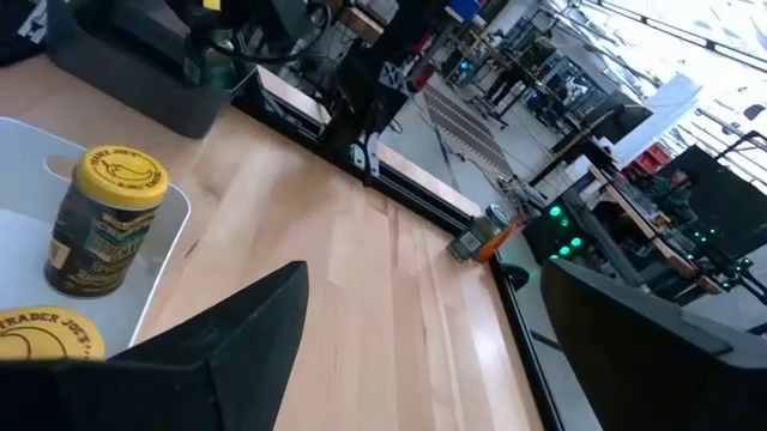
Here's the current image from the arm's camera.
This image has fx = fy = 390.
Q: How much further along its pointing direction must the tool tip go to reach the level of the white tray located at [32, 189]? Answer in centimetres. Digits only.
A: 17.7
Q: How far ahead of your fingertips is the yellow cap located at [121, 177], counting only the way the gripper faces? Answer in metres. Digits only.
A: 0.134
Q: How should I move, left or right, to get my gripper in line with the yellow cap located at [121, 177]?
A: left
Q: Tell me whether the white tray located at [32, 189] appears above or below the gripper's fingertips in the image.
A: above
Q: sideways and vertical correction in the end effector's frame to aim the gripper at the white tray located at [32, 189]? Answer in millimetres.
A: 268 to the left, 28 down
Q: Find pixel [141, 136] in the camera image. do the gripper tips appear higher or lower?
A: lower
